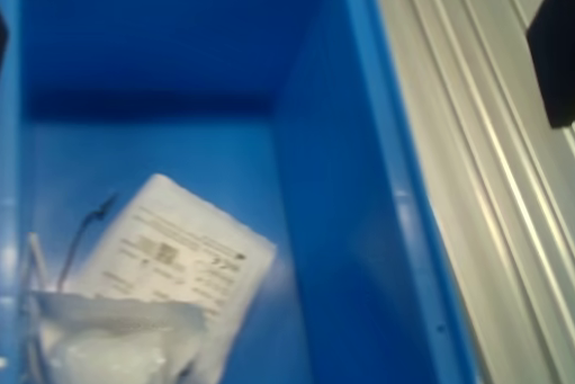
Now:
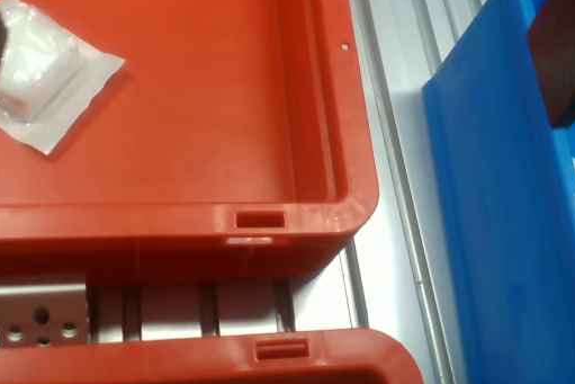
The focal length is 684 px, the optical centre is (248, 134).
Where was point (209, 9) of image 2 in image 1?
out of view
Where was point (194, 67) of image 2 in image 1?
out of view
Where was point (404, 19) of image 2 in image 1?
hidden
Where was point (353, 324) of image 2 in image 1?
out of view
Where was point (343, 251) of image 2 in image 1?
out of view
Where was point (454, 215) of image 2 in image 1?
hidden
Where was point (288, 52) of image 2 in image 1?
out of view
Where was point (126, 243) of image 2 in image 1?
out of view
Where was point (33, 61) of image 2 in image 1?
out of view
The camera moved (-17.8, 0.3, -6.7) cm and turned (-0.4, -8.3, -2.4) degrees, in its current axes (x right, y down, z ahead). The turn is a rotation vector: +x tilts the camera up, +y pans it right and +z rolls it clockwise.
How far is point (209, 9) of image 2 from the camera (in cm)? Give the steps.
Match in image 1: out of view, so can't triangulate
Depth by eye ≈ 44.1 cm
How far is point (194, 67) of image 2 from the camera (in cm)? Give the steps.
Match in image 1: out of view, so can't triangulate
Depth by eye ≈ 42.1 cm
